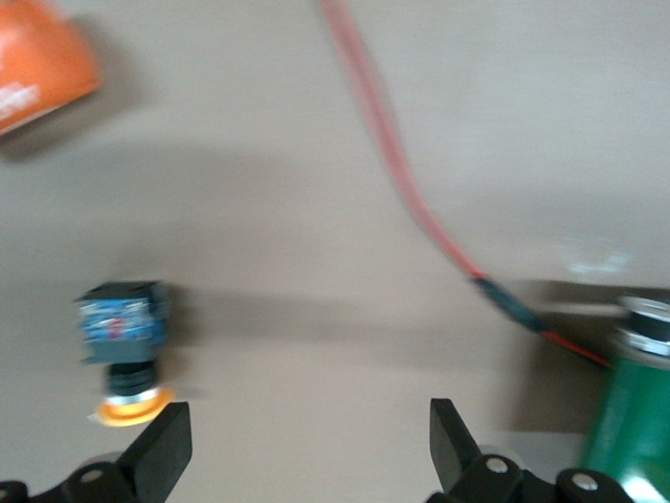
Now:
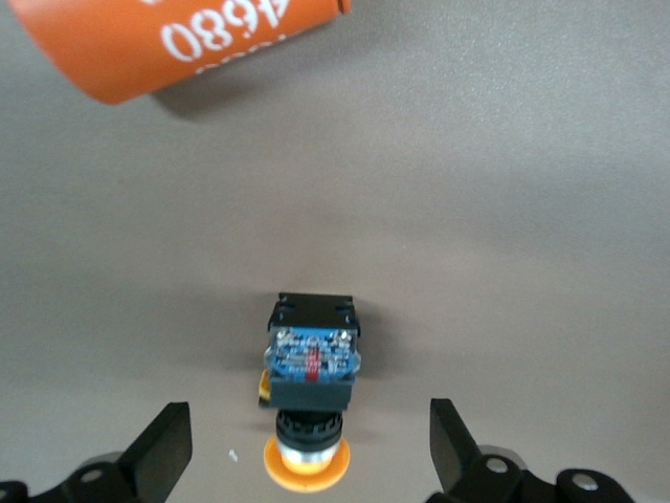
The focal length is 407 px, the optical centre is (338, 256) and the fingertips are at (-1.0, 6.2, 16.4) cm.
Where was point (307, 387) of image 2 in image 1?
[115, 343]
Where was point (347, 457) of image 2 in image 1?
[167, 398]
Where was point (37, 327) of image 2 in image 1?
out of view
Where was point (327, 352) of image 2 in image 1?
[126, 316]
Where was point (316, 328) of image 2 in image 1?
[114, 299]
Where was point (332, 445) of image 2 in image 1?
[150, 388]
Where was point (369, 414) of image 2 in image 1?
[193, 374]
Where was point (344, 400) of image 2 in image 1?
[149, 351]
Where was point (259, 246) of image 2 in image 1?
[80, 250]
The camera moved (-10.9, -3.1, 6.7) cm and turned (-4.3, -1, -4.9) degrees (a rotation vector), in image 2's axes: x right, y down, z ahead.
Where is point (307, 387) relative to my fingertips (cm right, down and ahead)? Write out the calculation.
Same point in image 1: (115, 343)
Lens distortion: small
With the camera's turn undone = (115, 343) rotated by (4.3, 1, 4.9) degrees = (121, 292)
Shift in x = 121 - 307 = -186 px
Pixels from centre = 121 - 338 = -217 px
Depth = (focal length * move right - pixels from centre * move ahead) / shift = (407 * (-10.9) - (-217) * 6.7) / (-186) = (-4436.3 - (-1453.9)) / (-186) = -2982.4 / (-186) = 16.0 cm
Right of the camera = (x - centre x) * depth / focal length = (307 - 338) * 16.0 / 407 = -1.2 cm
Down from the camera = (y - centre y) * depth / focal length = (387 - 256) * 16.0 / 407 = 5.1 cm
Offset = (right, down, depth) - fingertips = (-1.2, 5.1, 16.0) - (-1.0, 6.2, 16.4) = (-0.2, -1.1, -0.4) cm
If I closed now, would that point be between the fingertips? maybe
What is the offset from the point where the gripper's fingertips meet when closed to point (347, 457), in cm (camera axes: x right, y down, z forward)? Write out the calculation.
Same point in image 1: (167, 398)
Lens distortion: small
With the camera's turn undone = (167, 398) rotated by (4.3, 1, 4.9) degrees = (169, 349)
Shift in x = 169 - 347 = -178 px
Pixels from centre = 169 - 338 = -169 px
Depth = (focal length * move right - pixels from centre * move ahead) / shift = (407 * (-10.9) - (-169) * 6.7) / (-178) = (-4436.3 - (-1132.3)) / (-178) = -3304 / (-178) = 18.6 cm
Right of the camera = (x - centre x) * depth / focal length = (347 - 338) * 18.6 / 407 = 0.4 cm
Down from the camera = (y - centre y) * depth / focal length = (457 - 256) * 18.6 / 407 = 9.2 cm
Offset = (right, down, depth) - fingertips = (0.4, 9.2, 18.6) - (-1.0, 6.2, 16.4) = (1.4, 3.0, 2.2) cm
If I closed now, would that point be between the fingertips? no
